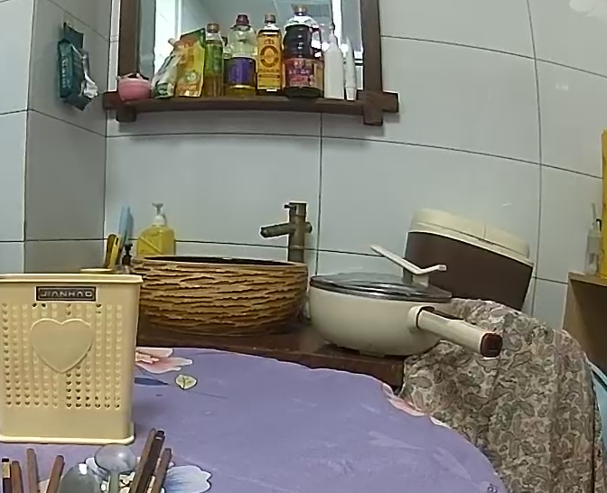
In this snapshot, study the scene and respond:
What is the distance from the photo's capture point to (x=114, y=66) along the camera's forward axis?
149.6 centimetres

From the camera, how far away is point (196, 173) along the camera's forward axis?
1.486 meters

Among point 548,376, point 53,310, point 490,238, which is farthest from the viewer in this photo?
point 490,238

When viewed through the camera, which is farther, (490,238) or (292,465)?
(490,238)

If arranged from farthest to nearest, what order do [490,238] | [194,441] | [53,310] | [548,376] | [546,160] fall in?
1. [546,160]
2. [490,238]
3. [548,376]
4. [194,441]
5. [53,310]

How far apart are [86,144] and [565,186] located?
1.283 m

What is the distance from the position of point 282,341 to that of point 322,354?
0.104 metres

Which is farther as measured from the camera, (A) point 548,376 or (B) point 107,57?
(B) point 107,57

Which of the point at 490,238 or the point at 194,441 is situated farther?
the point at 490,238

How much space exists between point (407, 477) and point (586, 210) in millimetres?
1233

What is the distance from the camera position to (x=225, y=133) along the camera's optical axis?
4.855 feet

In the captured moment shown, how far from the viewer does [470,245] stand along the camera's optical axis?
1182 mm

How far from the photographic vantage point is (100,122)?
1470 mm

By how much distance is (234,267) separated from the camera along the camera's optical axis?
1.047 m

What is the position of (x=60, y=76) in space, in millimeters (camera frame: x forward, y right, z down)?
(1214, -547, -439)

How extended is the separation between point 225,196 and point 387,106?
1.620ft

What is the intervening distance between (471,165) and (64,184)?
1037 mm

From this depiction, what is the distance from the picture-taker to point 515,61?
1417 millimetres

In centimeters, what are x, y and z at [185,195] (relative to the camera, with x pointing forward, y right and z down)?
(148.8, -31.2, -14.2)

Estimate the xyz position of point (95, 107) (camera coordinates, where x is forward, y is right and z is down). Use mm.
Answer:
(1433, -542, -404)

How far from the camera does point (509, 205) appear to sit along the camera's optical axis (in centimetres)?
142.5

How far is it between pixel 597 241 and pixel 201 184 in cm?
107.0

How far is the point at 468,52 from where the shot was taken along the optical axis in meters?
1.429
